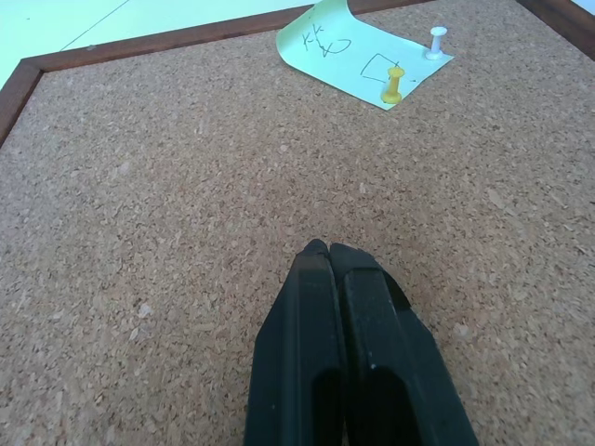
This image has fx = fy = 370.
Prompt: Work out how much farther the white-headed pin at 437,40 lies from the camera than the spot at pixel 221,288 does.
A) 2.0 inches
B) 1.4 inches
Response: A)

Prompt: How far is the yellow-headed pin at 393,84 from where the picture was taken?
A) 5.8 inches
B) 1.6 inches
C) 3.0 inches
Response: A)

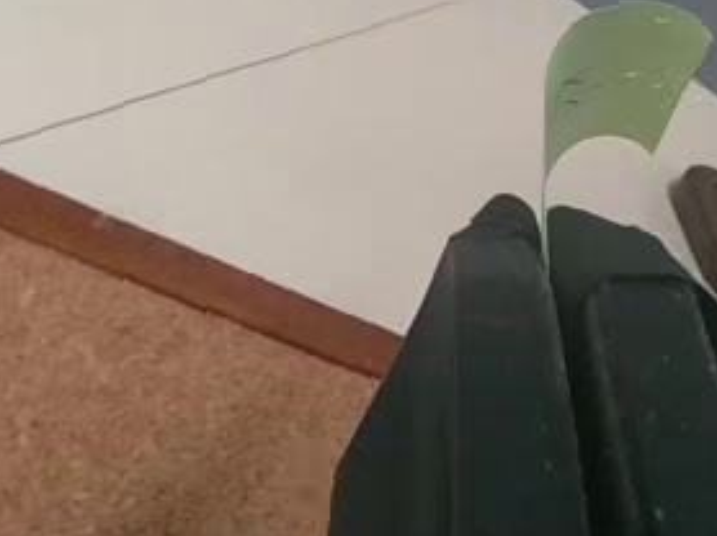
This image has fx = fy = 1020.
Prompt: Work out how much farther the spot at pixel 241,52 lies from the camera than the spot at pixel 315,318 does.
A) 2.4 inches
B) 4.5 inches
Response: B)

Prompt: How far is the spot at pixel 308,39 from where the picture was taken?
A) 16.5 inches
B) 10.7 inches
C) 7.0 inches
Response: A)

